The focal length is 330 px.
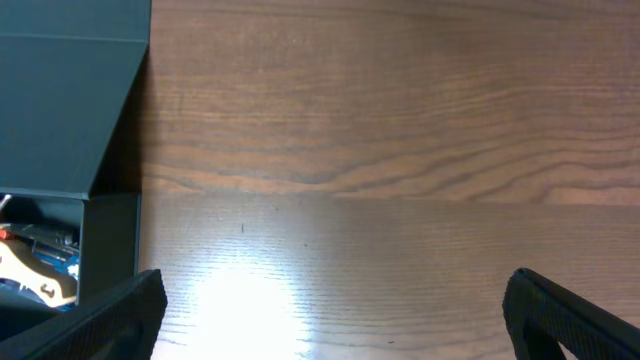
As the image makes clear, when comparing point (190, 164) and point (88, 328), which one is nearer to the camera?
point (88, 328)

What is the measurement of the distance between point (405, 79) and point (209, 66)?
213 mm

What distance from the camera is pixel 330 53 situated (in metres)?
0.349

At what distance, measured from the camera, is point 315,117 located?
0.351 metres

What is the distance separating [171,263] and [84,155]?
0.144m

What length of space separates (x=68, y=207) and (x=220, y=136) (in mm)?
191

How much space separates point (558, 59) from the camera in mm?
338

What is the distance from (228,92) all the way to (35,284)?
0.867ft

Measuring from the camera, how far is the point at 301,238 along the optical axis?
35.6 cm

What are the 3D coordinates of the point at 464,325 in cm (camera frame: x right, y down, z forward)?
(16.0, 16.0, 35.0)

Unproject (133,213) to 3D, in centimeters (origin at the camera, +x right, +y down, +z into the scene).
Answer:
(-20.0, 3.8, 35.2)

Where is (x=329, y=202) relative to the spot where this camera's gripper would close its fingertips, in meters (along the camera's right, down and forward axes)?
(0.014, -0.009, 0.259)

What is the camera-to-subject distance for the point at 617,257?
0.341 meters

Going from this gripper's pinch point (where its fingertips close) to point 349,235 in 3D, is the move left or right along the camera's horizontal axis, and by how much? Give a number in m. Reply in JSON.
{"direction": "right", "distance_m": 0.035}

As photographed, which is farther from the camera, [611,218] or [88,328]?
[611,218]

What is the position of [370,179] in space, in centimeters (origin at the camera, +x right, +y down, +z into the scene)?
(5.8, 0.1, 35.1)

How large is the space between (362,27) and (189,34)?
0.189 meters

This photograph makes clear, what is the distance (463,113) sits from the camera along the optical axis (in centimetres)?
34.4

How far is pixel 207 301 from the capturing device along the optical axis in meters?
0.363

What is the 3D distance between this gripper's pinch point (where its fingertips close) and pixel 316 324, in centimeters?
29.2

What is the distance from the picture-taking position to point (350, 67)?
34.8 centimetres

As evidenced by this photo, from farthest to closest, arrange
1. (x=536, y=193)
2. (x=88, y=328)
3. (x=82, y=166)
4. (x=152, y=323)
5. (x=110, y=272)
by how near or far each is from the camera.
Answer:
(x=536, y=193)
(x=110, y=272)
(x=82, y=166)
(x=152, y=323)
(x=88, y=328)

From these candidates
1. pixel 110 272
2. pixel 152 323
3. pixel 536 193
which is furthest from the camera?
pixel 536 193

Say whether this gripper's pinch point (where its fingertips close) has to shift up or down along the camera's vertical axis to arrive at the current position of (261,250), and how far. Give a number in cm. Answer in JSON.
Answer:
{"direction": "down", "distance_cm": 4.4}

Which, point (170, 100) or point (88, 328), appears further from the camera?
point (170, 100)

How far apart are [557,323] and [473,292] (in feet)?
1.026

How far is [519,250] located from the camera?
34.5 cm
